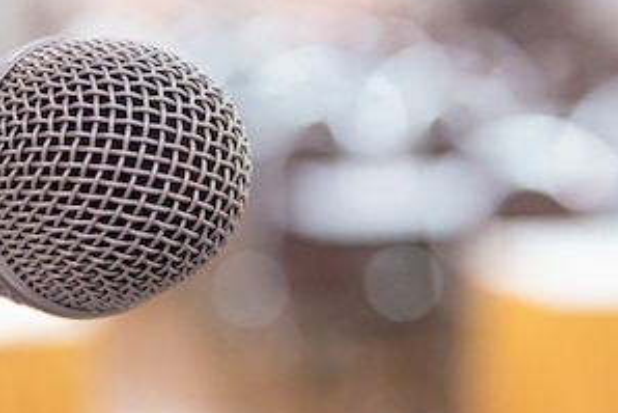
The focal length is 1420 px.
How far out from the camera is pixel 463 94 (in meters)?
6.96

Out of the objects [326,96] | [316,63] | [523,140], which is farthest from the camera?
[316,63]

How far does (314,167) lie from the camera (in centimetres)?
480

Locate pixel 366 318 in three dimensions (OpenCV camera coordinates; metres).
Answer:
(0.20, 0.40, 5.09)

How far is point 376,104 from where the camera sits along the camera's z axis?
6262mm

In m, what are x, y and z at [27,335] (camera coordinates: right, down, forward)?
(-0.40, 0.18, 2.04)

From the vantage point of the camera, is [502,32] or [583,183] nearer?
[583,183]

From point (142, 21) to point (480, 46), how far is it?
3.55 m

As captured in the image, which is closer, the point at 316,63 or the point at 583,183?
the point at 583,183

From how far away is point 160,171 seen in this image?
656mm

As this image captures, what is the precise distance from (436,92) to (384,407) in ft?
8.12

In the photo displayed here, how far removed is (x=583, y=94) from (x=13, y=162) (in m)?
7.90

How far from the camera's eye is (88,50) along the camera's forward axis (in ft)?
2.24

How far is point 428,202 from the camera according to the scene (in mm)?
4480

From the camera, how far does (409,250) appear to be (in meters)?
4.95

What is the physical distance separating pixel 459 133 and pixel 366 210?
2.36ft

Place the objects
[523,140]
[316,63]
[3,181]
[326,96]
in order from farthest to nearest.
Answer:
[316,63] → [326,96] → [523,140] → [3,181]

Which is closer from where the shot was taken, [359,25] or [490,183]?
[490,183]

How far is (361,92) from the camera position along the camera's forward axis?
670 cm

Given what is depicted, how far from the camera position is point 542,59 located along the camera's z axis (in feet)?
36.7

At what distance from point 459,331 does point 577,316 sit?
2.58 m

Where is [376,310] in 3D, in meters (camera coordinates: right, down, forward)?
(0.24, 0.37, 5.05)

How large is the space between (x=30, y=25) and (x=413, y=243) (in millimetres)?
9207
